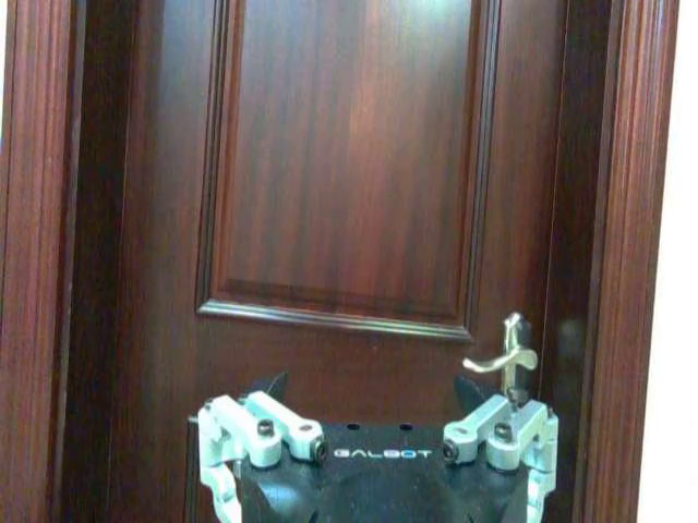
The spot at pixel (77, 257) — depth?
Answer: 440 mm.
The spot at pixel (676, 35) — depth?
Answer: 457 mm.
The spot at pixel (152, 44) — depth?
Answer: 522 mm.
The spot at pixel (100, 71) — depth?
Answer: 458 mm.
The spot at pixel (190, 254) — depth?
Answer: 533 mm.
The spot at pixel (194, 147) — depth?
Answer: 531 mm.
